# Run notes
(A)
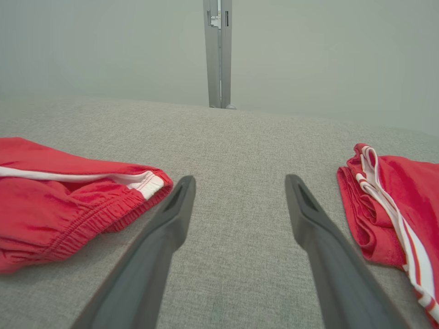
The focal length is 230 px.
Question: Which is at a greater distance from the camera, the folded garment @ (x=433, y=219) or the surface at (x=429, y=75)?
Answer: the surface at (x=429, y=75)

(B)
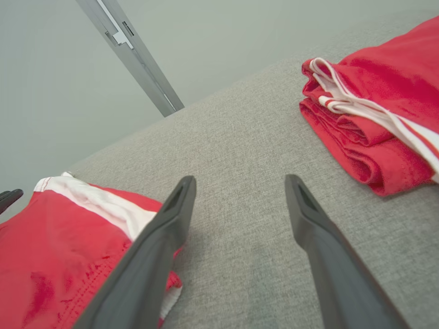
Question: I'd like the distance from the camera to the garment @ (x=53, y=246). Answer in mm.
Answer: 197 mm

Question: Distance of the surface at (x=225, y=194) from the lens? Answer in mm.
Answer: 178 mm

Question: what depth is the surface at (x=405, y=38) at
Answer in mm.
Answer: 176 mm

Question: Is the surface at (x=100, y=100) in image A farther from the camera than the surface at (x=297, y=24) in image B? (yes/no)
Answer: no

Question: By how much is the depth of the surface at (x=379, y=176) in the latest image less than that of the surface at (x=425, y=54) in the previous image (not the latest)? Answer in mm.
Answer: 411 mm

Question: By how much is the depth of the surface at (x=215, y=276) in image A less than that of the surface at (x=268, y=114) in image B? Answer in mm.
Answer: 59 mm

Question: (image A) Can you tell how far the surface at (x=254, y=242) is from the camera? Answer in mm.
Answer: 192 mm

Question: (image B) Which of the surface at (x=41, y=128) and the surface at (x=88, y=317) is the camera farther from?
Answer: the surface at (x=41, y=128)

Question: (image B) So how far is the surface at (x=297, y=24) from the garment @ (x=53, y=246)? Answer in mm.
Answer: 677 mm

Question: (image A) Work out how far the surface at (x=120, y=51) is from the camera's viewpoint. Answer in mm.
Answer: 711 mm

